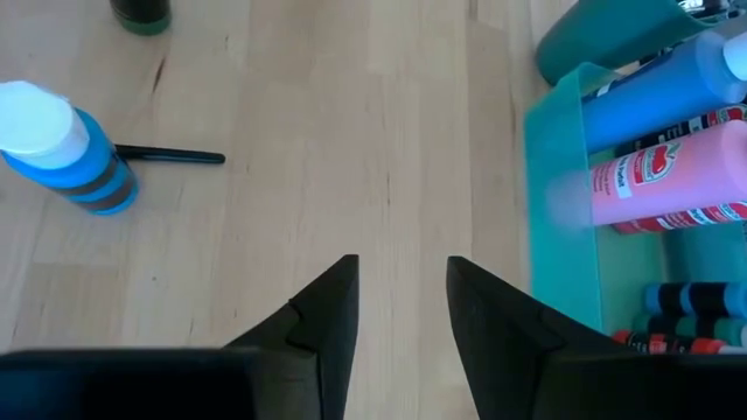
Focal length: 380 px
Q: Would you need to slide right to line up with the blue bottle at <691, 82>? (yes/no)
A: yes
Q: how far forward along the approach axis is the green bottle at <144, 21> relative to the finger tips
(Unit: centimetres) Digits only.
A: 16.3
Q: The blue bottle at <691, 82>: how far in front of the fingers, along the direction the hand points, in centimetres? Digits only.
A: 15.2
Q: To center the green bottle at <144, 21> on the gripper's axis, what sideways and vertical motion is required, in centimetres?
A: 15.3 to the left, then 8.2 up
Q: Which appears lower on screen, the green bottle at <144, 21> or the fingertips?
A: the fingertips
